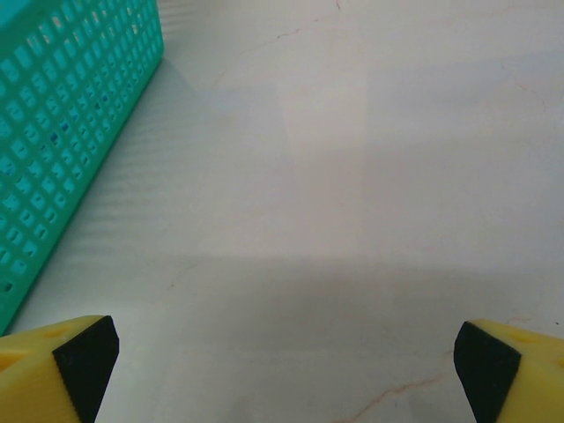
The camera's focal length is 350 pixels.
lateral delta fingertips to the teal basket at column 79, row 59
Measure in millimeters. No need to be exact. 118 millimetres left.
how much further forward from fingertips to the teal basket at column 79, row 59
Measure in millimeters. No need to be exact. 145 millimetres.
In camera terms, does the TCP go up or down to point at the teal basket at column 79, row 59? Up.
